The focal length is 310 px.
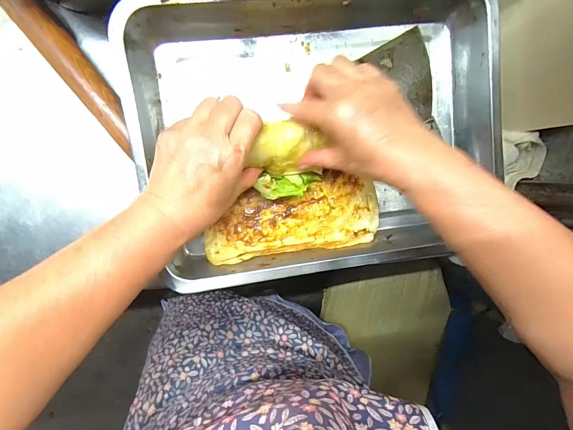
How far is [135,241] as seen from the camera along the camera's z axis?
230mm

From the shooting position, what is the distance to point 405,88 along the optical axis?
0.35 m

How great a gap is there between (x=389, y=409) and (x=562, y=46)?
361 millimetres

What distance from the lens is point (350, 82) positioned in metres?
0.26

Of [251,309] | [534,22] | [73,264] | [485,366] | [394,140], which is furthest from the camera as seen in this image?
[485,366]

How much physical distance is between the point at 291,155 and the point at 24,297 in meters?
0.24

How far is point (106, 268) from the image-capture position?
217mm

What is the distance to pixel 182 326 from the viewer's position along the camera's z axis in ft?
1.76

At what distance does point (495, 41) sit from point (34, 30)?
0.44 m

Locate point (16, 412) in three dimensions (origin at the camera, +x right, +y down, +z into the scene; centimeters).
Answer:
(-16.0, 11.7, 18.5)

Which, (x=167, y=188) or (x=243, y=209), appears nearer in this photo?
(x=167, y=188)

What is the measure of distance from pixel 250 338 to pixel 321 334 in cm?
21.8

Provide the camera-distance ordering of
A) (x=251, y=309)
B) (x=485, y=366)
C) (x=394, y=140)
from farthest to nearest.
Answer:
(x=485, y=366) → (x=251, y=309) → (x=394, y=140)

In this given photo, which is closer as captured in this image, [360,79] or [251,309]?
[360,79]

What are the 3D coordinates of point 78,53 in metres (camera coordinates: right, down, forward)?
(-0.197, -0.153, 0.294)

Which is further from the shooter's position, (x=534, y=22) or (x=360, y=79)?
(x=534, y=22)

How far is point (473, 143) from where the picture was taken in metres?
0.38

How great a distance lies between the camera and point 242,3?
0.29 m

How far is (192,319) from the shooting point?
0.56m

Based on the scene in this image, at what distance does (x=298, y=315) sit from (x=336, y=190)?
425mm

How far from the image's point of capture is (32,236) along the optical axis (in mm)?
335

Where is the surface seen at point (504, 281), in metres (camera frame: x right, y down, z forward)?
(0.164, 0.050, 0.234)

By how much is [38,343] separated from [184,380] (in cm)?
29.6
